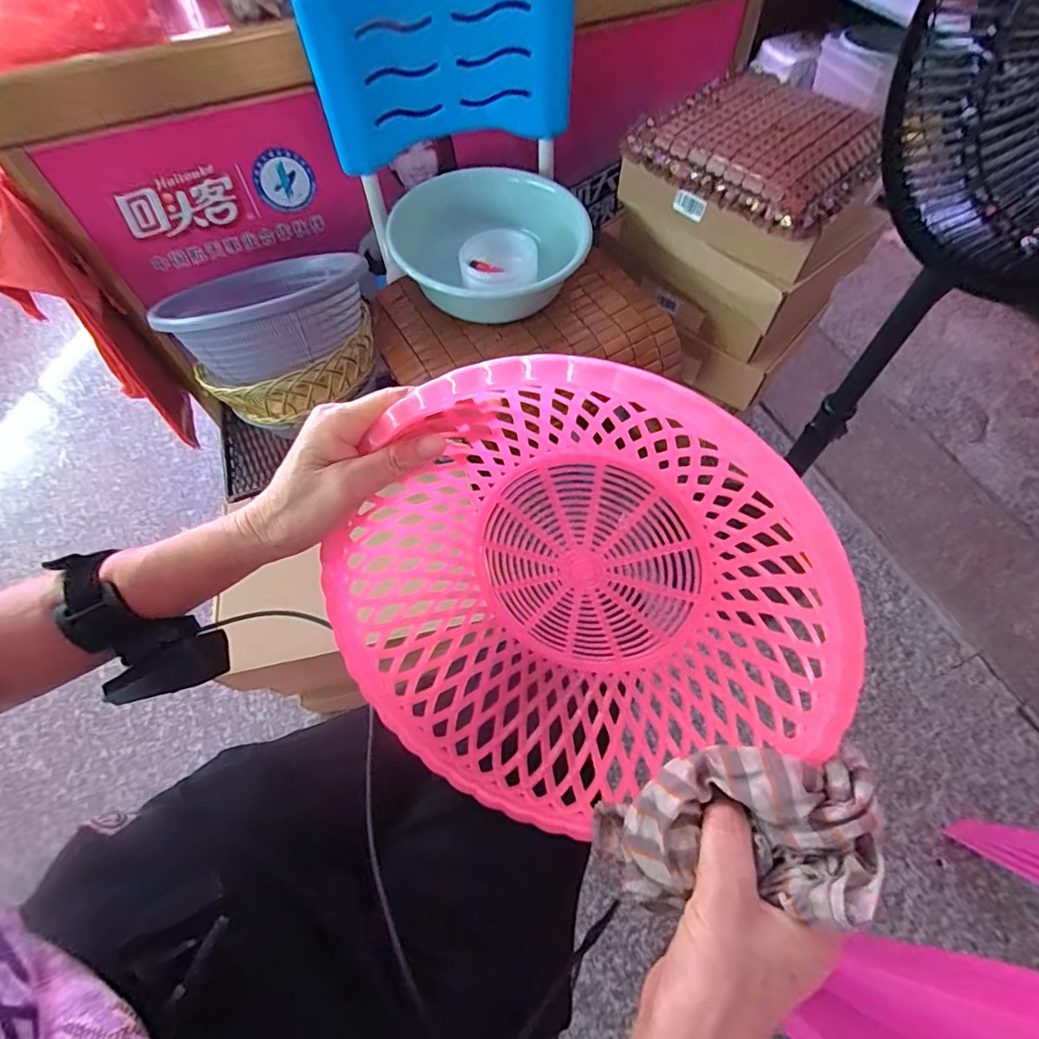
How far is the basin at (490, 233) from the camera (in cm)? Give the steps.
Opposite edges: (386, 245), (592, 245)
Physical size ≈ 30.5 cm
Size in the image = 592 − 386 = 206 px
Focal length ≈ 520 px
Depth = focal length × physical size ÷ size in the image = 520 × 30.5 ÷ 206 = 77.0 cm
